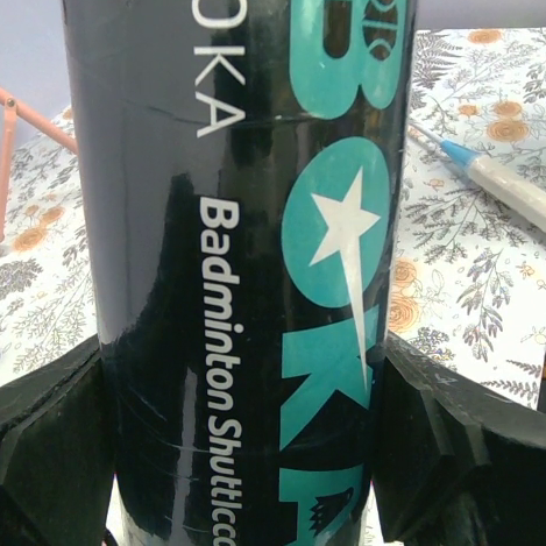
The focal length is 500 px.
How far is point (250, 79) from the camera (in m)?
0.07
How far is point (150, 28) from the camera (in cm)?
7.2
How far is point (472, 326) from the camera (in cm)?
36.8
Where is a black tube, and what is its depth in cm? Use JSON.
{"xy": [240, 143], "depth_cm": 7.5}
